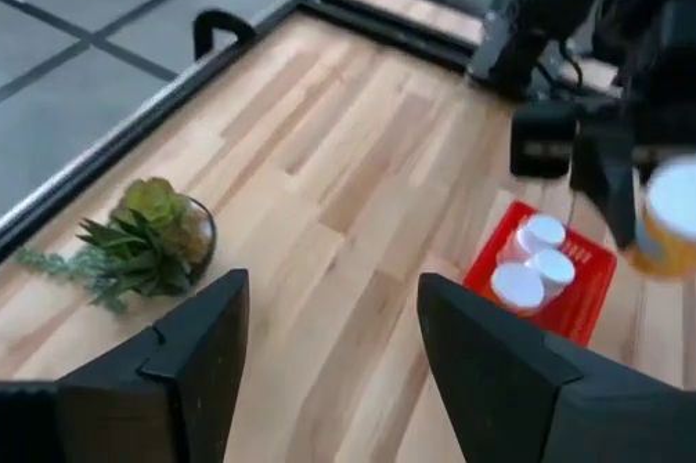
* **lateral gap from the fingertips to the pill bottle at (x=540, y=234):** Right by 0.222 m.
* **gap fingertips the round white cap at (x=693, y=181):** 0.212 m.
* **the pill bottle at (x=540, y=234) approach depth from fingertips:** 0.305 m.
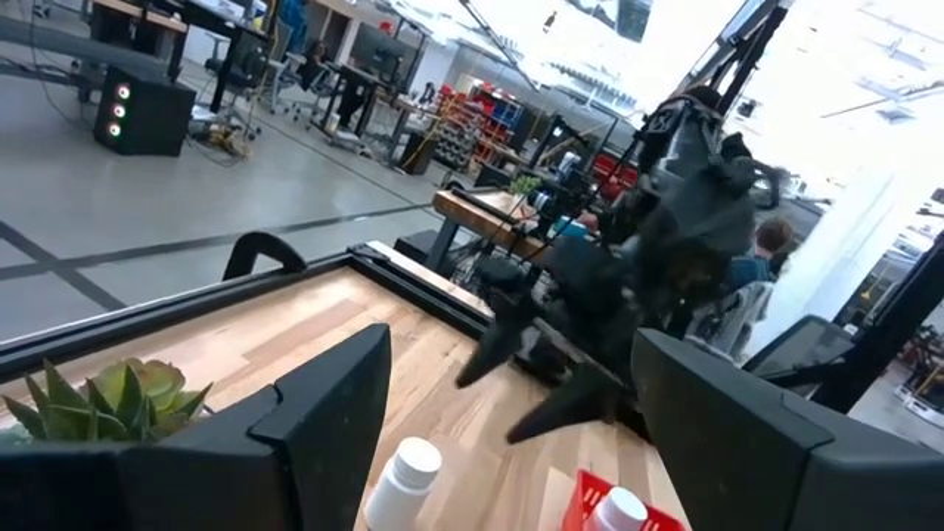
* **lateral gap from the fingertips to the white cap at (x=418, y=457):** Left by 0.054 m.
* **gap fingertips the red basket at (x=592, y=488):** 0.410 m.
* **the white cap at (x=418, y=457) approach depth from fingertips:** 0.193 m.
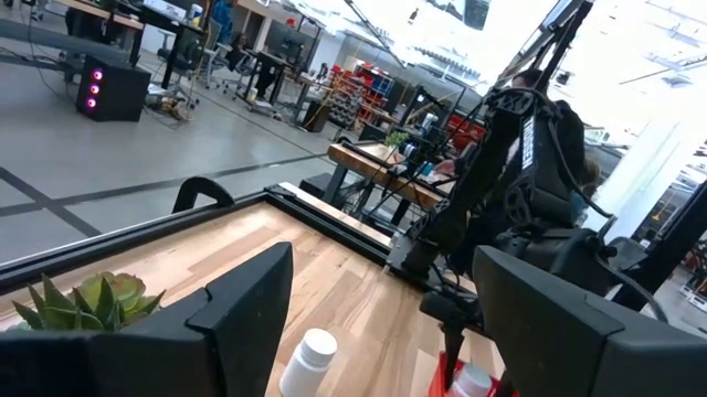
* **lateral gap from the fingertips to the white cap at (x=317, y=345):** Left by 0.049 m.
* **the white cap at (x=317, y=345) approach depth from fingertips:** 0.189 m.
